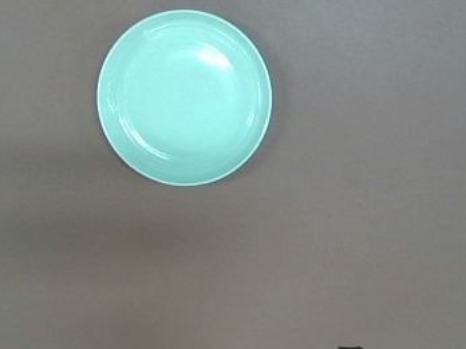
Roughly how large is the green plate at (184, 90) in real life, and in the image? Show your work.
Actual span ~ 19.6 cm
Edges: (184, 11), (184, 185)
Span in pixels = 185 - 11 = 174 px
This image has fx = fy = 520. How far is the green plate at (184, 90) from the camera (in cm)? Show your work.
Distance from the camera = focal length * actual span / span in pixels = 520 * 19.6 / 174 = 58.6 cm
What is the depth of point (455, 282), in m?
0.641
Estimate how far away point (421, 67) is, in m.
0.594
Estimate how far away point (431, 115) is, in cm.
60.4
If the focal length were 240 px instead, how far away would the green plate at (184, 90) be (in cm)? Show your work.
Distance from the camera = focal length * actual span / span in pixels = 240 * 19.6 / 174 = 27.0 cm
